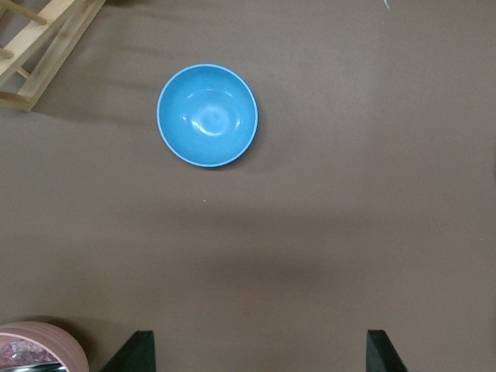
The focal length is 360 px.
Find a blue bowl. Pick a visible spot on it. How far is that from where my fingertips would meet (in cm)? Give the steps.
Where the fingertips would meet: pixel (262, 337), depth ~ 16.4 cm
Blue bowl: pixel (206, 113), depth ~ 51.8 cm
Ahead = object depth - fingertip depth = 51.8 - 16.4 = 35.4 cm
Right of the fingertips ~ -10.3 cm
Down from the fingertips ~ -18.9 cm
Straight-line distance = sqrt(ahead**2 + right**2 + down**2) = sqrt(35.4**2 + (-10.3)**2 + (-18.9)**2) = 41.4 cm
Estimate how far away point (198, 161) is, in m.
0.50
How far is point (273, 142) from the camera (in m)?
0.54
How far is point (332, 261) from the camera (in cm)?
57.0
